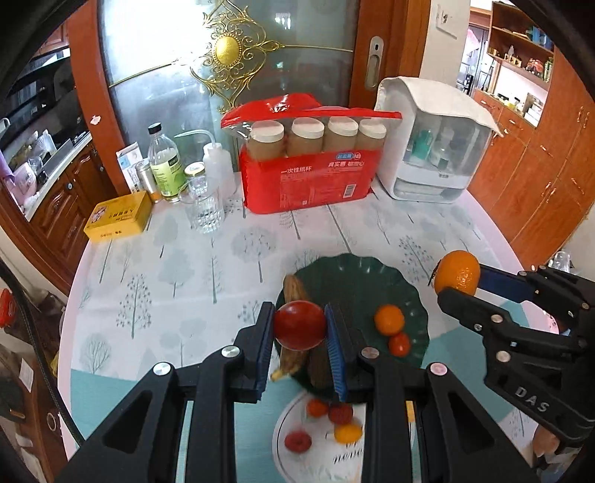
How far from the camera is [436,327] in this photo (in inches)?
12.94

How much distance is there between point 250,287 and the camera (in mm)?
372

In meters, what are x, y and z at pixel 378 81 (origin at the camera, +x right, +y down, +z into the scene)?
(0.212, -0.442, 0.442)

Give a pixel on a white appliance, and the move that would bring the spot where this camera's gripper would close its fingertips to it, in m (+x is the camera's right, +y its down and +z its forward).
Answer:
(435, 149), offset (0.316, -0.267, 0.279)

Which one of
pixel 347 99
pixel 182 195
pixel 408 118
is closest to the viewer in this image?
pixel 408 118

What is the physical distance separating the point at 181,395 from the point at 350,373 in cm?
5.8

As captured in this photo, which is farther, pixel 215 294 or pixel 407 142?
pixel 407 142

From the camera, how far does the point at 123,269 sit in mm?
376

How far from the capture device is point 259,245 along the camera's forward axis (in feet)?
1.394

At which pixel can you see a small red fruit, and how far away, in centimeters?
(399, 343), 28.8 centimeters

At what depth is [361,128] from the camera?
0.367 metres

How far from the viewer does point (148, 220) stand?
0.462 meters

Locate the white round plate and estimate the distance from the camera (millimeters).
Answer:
(283, 442), 226 millimeters

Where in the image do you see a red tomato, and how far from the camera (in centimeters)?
(299,324), 10.7 centimeters

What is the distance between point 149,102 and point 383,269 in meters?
0.644

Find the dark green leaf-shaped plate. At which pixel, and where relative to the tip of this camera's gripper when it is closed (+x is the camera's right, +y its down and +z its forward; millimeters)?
(357, 279), offset (103, 11, 242)

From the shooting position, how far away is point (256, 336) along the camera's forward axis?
8.6cm

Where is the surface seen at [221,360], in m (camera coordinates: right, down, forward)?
(-0.025, 0.037, 0.069)

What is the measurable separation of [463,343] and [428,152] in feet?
1.333

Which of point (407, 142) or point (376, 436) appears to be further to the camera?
point (407, 142)

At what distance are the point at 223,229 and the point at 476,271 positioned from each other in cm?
42.8

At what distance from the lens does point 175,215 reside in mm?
471

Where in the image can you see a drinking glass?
(203, 212)
